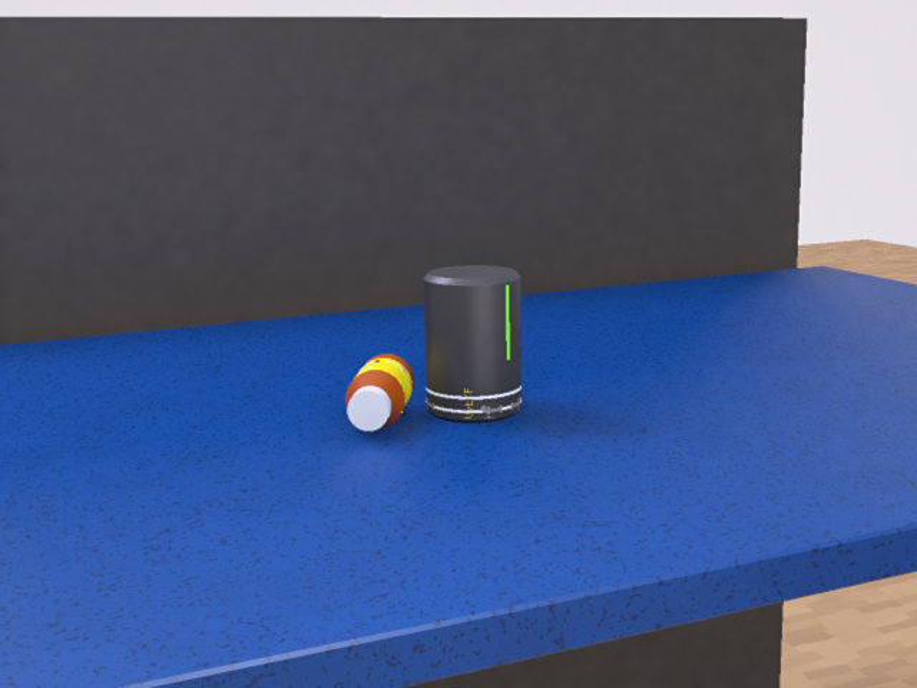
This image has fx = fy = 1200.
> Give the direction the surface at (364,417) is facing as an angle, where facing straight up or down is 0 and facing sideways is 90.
90 deg
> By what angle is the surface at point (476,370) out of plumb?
0 deg
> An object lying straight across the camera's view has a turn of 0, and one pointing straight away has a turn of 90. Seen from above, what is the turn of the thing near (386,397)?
84 deg
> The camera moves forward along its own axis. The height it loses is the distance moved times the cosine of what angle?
78 deg
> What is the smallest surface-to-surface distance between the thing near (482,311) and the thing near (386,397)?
10 mm
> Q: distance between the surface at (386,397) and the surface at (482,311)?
95 mm
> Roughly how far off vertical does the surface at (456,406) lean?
0 deg
